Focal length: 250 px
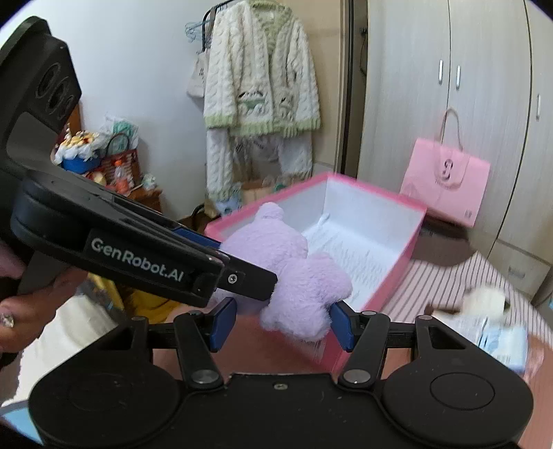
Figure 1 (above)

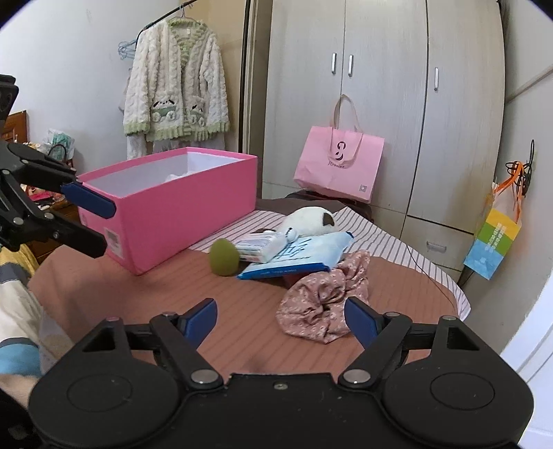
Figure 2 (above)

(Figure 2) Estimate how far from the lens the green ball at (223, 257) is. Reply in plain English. The camera depth at the green ball at (223, 257) is 12.2 inches.
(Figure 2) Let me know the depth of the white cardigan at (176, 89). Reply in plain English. The white cardigan at (176, 89) appears at a camera distance of 38.5 inches.
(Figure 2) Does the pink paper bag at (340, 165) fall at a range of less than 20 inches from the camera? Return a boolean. false
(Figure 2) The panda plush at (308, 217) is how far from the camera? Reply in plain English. The distance from the camera to the panda plush at (308, 217) is 13.5 inches.
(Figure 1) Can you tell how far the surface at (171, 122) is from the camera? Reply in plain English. Relative to the camera, the surface at (171, 122) sits at a depth of 52.0 inches.
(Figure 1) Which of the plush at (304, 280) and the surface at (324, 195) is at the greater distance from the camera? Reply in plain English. For the plush at (304, 280) versus the surface at (324, 195), the deeper object is the surface at (324, 195).
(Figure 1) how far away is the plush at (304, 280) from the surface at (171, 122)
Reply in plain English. The vector from the surface at (171, 122) to the plush at (304, 280) has a length of 61.1 inches.
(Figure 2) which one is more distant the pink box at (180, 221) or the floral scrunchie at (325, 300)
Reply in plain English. Ranking the pink box at (180, 221) and the floral scrunchie at (325, 300) by depth, the farther comes out as the pink box.
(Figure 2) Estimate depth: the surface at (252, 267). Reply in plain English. The surface at (252, 267) sits 12.3 inches from the camera.
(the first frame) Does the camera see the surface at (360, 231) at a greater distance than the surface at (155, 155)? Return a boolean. false
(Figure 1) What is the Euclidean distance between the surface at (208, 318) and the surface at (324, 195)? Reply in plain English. The 3D distance between the surface at (208, 318) and the surface at (324, 195) comes to 17.1 inches.
